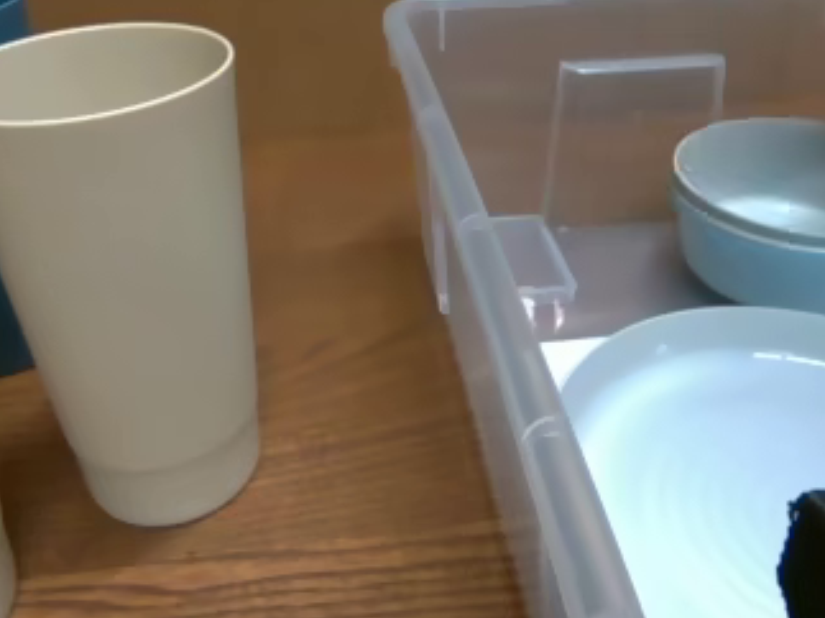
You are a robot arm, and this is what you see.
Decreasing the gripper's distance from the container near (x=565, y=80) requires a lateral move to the right.
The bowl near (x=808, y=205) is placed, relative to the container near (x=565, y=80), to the right in this shot.
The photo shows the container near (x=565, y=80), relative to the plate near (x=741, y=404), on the left.
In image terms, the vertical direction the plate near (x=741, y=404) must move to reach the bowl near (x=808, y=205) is up.
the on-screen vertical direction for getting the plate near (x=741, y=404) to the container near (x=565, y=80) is up
